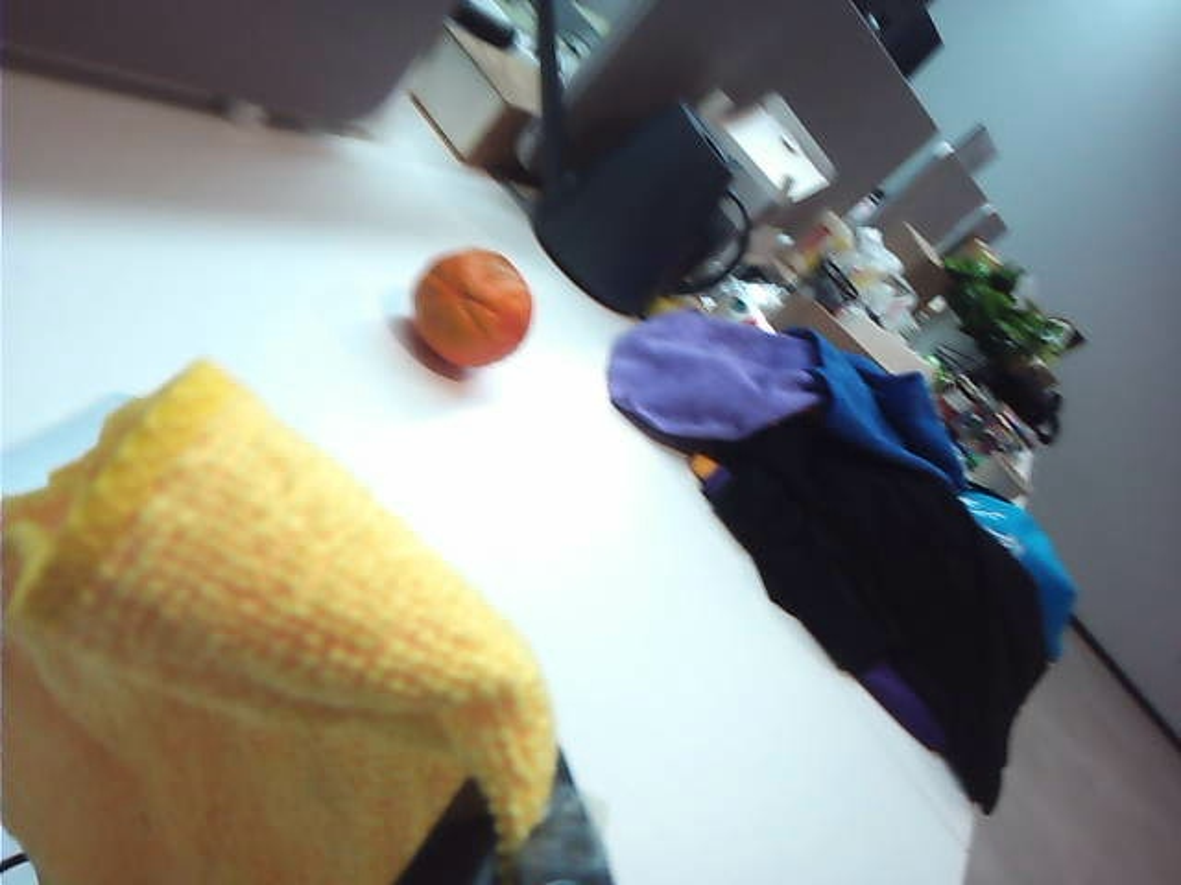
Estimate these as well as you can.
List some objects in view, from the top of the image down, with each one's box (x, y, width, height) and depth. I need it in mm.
1. orange fruit: [413, 249, 118, 118], 517 mm
2. purple cloth: [609, 310, 216, 134], 707 mm
3. blue cloth: [788, 328, 179, 162], 715 mm
4. black cloth: [707, 417, 339, 394], 645 mm
5. blue cloth: [960, 490, 118, 170], 692 mm
6. purple cloth: [858, 664, 89, 88], 654 mm

